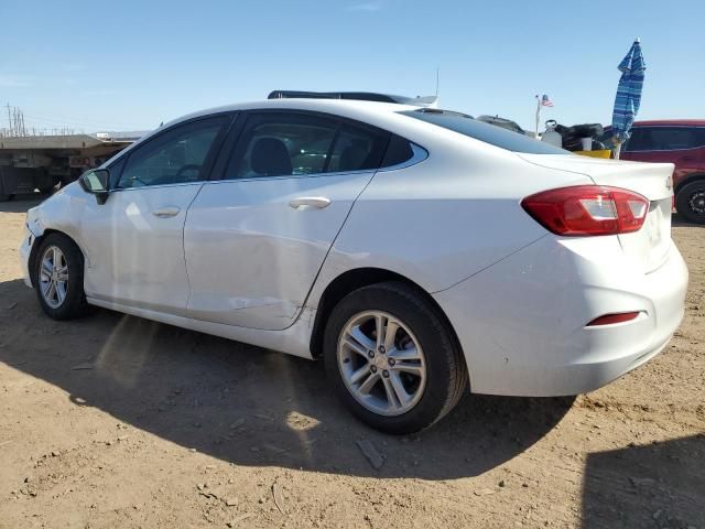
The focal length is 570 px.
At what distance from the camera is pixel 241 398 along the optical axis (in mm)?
3148

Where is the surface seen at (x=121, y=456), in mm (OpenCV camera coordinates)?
(-1039, 865, 2576)

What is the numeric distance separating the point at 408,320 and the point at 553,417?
102 centimetres

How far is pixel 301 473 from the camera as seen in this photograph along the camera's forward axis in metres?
2.45

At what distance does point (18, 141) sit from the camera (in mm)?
12750

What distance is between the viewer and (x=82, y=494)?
231 cm

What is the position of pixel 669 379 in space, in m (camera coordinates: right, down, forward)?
(1.82, 0.66, 3.29)

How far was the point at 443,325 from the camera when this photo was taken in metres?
2.48

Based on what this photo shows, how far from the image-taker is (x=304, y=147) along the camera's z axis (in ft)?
10.2

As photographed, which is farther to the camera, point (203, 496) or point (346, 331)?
point (346, 331)

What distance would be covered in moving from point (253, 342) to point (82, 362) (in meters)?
1.29

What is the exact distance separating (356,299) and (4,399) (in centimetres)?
206

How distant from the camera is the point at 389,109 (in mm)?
3066

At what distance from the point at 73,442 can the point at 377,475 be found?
1.44m

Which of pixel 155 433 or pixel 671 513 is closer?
pixel 671 513

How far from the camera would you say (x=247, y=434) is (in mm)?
2766

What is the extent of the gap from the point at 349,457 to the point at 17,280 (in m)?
4.74

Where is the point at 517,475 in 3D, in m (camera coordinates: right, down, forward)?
(0.70, 0.90, 2.43)

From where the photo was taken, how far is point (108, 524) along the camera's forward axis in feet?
7.00

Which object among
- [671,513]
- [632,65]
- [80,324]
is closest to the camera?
[671,513]

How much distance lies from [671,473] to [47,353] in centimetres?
365

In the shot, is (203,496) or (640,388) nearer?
(203,496)

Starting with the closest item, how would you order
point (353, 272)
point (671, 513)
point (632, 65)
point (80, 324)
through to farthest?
point (671, 513) < point (353, 272) < point (80, 324) < point (632, 65)
